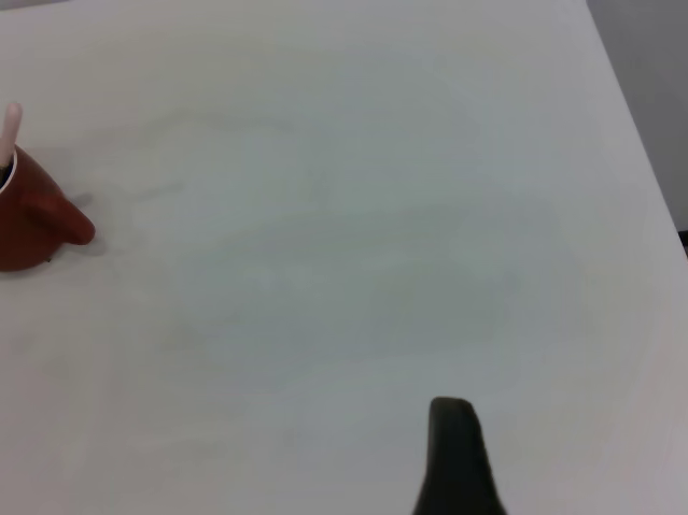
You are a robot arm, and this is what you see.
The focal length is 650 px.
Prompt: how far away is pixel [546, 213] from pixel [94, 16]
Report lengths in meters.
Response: 0.511

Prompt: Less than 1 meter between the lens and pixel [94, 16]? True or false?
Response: true

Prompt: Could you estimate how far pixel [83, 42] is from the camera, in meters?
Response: 0.686

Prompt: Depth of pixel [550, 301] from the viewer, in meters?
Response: 0.519

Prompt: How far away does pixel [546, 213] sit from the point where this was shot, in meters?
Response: 0.559

